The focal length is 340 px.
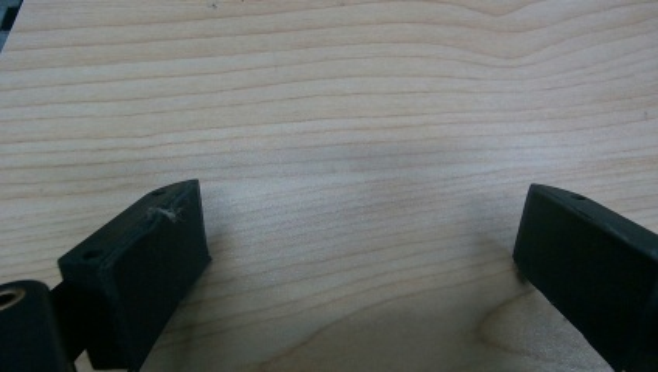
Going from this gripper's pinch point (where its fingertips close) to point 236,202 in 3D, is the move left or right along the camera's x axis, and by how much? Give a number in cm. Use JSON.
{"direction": "left", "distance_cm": 3.8}

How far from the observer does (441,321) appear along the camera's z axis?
0.090 m

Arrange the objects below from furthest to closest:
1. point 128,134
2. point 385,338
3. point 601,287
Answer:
1. point 128,134
2. point 385,338
3. point 601,287

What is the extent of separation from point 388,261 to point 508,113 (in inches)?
2.76

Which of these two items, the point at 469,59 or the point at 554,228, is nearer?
the point at 554,228

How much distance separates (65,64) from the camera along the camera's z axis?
129 millimetres

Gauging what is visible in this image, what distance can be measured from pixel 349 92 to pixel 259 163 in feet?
0.139

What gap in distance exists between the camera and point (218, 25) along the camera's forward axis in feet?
0.453

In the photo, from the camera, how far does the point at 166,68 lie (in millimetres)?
128

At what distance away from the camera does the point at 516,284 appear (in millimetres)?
94

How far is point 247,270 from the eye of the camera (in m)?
0.096

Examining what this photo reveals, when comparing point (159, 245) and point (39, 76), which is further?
point (39, 76)

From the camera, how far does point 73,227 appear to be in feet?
0.332

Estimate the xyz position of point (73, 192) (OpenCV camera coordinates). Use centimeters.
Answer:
(-8.1, 0.2, 10.6)

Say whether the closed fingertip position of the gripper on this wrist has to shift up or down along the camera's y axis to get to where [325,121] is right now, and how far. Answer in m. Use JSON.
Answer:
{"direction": "up", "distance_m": 0.030}

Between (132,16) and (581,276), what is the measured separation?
0.581 ft

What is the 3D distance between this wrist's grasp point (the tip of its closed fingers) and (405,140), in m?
0.028

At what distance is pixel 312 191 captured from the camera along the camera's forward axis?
4.18 inches

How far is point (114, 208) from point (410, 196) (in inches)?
3.63

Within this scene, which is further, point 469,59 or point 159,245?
point 469,59

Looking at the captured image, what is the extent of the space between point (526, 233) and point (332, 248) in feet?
0.166

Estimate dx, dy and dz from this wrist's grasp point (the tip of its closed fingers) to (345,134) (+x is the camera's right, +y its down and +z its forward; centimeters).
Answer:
(-0.4, -2.5, 0.2)

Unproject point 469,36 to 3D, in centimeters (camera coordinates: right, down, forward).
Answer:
(5.7, -6.1, 13.6)

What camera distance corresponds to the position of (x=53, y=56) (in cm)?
13.1

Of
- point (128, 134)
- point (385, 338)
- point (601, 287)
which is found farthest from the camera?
point (128, 134)

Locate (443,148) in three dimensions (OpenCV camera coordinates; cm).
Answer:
(3.8, -1.3, 11.3)

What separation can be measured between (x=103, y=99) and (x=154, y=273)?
8.6 centimetres
